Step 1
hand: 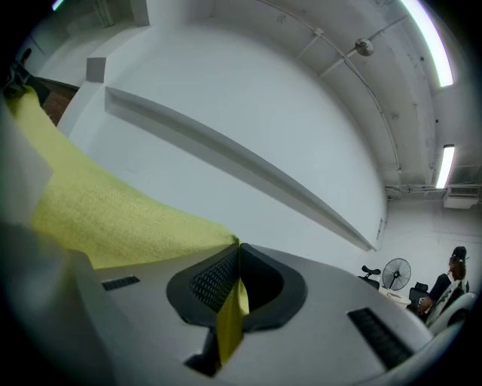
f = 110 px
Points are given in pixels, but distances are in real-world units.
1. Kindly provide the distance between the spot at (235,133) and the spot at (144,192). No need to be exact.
659 millimeters
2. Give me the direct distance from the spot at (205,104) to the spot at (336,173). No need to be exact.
1148 millimeters
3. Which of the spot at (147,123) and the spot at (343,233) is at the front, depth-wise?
The spot at (147,123)
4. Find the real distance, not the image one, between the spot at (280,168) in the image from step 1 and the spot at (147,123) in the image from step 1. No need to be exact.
942 millimeters
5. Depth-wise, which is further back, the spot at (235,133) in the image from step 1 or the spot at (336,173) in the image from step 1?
The spot at (336,173) in the image from step 1
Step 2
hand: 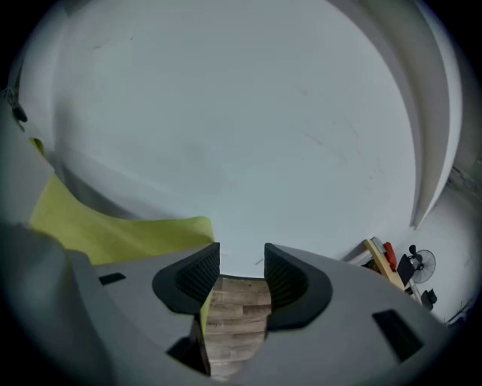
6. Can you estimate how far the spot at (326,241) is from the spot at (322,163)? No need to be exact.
472 millimeters
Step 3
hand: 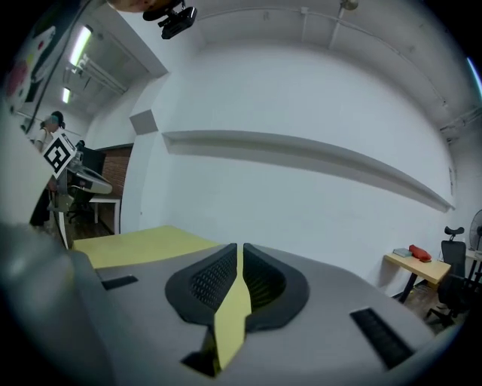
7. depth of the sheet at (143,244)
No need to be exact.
406 millimeters
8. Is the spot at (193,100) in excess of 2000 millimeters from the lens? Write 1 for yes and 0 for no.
0
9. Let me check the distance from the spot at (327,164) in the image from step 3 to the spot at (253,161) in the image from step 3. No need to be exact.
557 millimeters
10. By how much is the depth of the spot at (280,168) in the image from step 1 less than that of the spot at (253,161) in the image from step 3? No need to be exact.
161 millimeters
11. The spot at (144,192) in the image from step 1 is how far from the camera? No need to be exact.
586 millimeters
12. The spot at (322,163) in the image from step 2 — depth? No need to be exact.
247 millimeters
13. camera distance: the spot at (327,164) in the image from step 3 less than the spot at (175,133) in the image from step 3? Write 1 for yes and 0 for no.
1
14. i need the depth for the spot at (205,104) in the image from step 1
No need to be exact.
528 millimeters
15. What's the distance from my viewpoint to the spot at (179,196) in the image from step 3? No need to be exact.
932 millimeters
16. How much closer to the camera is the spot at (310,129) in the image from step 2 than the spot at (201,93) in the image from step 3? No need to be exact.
567 millimeters
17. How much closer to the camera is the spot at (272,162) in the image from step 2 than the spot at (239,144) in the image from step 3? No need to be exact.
601 millimeters
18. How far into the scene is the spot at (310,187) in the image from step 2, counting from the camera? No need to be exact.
289 millimeters
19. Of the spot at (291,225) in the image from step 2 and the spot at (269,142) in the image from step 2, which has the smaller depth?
The spot at (269,142) in the image from step 2
